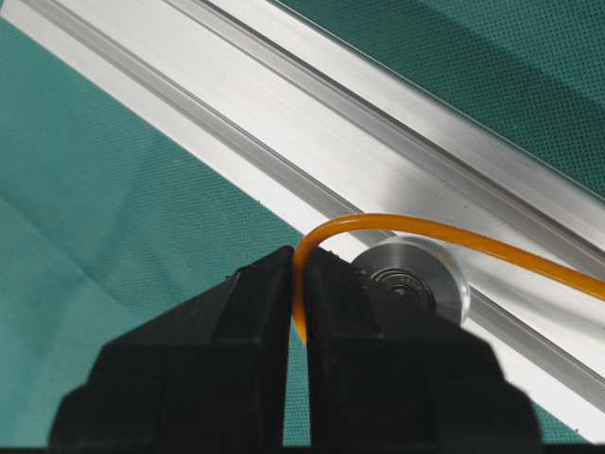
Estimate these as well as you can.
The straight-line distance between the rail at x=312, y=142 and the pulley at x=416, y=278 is 0.075 metres.
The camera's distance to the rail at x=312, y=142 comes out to 0.212 metres.
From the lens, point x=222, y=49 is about 0.221 metres away.
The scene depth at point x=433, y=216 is 0.198 metres.
